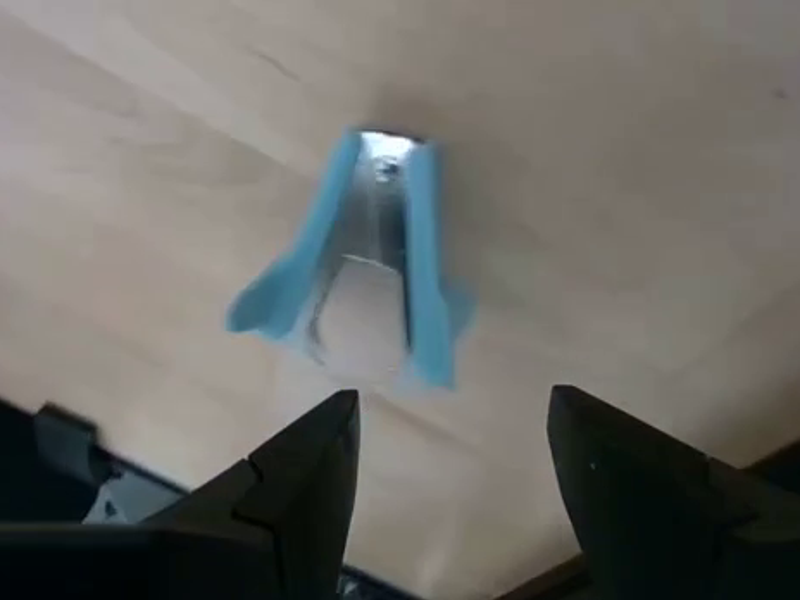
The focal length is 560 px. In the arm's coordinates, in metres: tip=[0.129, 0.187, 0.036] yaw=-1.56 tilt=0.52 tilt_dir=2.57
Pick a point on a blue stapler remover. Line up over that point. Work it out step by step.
Blue stapler remover: pixel (368, 233)
Spot straight below the gripper: (491, 280)
Gap right in the picture ≈ -0.025 m
Gap up in the picture ≈ 0.021 m
Picture right, in the arm's axes = (cos(yaw), sin(yaw)) = (cos(-1.56), sin(-1.56)) = (0.011, -1.000)
Picture up, in the arm's axes = (-sin(yaw), cos(yaw)) = (1.000, 0.011)
Move = gap right * picture right + gap up * picture up = -0.025 * (0.011, -1.000) + 0.021 * (1.000, 0.011) = (0.021, 0.025) m
Target = tip + move = (0.129, 0.187) + (0.021, 0.025) = (0.150, 0.212) m
Length of the move = sqrt(0.021^2 + 0.025^2) = 0.033 m
Already lined up (within 0.02 m)? 0.033 >= 0.02, so no
